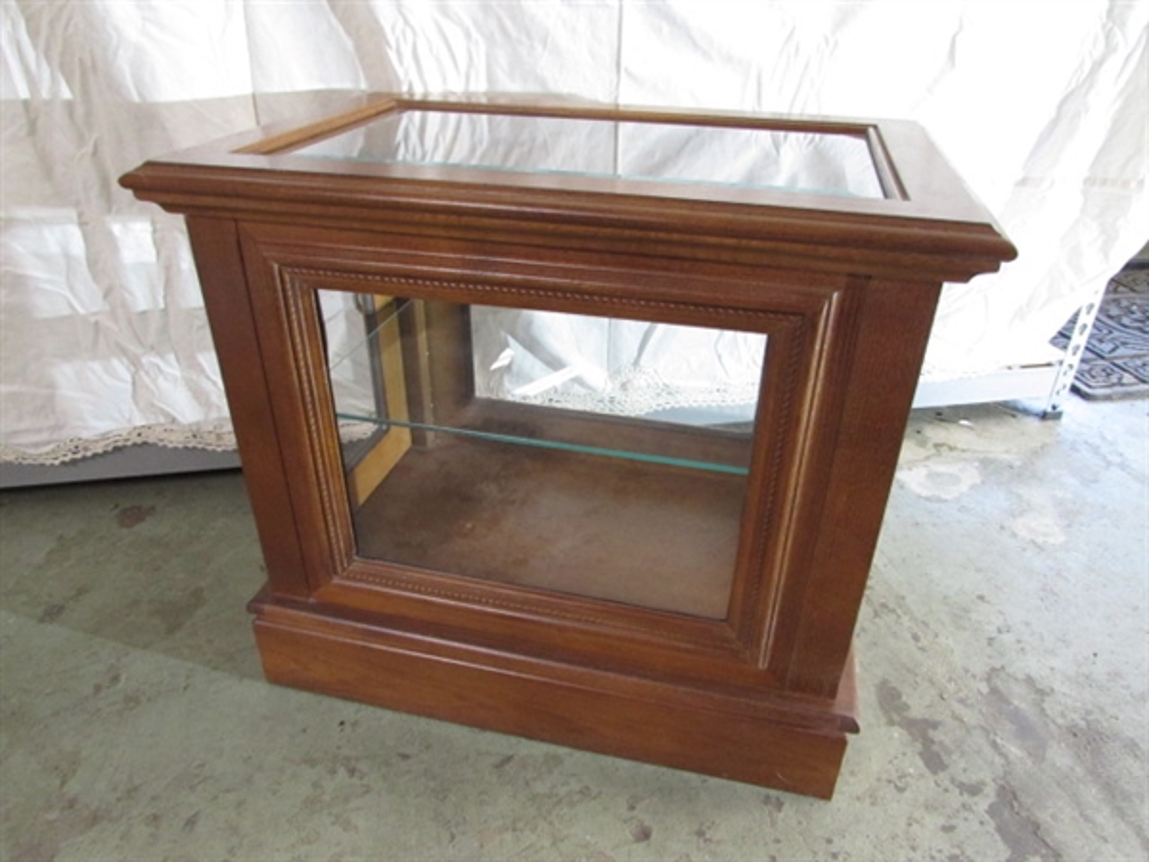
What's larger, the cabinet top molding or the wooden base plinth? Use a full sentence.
Setting the cabinet top molding against the wooden base plinth, the bigger one is the cabinet top molding.
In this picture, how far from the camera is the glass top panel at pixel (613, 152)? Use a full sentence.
Looking through the camera, the glass top panel at pixel (613, 152) is about 92.3 cm away.
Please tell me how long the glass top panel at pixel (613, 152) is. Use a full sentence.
Tip to tip, the glass top panel at pixel (613, 152) measures about 48.0 cm.
